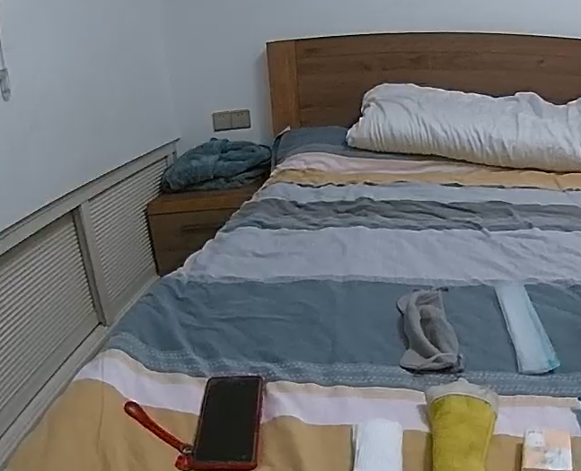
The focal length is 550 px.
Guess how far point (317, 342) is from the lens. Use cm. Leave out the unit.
56.9
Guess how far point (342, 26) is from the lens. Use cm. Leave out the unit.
186.0
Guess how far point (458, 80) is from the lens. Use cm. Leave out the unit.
181.1
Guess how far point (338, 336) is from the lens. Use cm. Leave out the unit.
57.6
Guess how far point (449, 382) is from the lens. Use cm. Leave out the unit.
47.4
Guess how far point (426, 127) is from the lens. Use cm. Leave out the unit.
145.9
